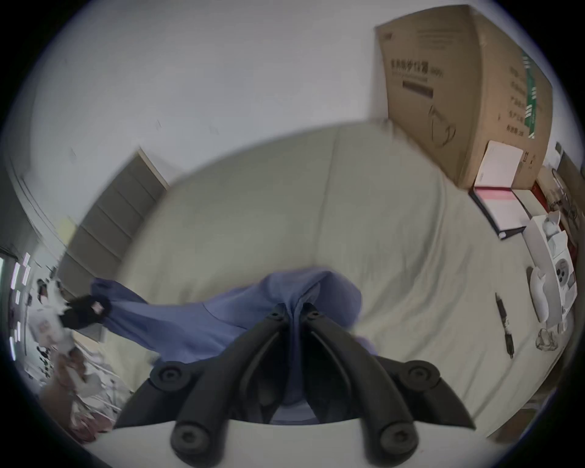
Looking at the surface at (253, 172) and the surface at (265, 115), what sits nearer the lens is the surface at (253, 172).
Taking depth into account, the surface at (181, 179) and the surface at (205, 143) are 0.308 m apart.
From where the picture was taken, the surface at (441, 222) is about 0.280 m away.
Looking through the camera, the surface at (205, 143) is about 0.853 m away.
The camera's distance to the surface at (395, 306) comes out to 0.230 m.
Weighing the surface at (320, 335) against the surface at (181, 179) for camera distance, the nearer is the surface at (320, 335).
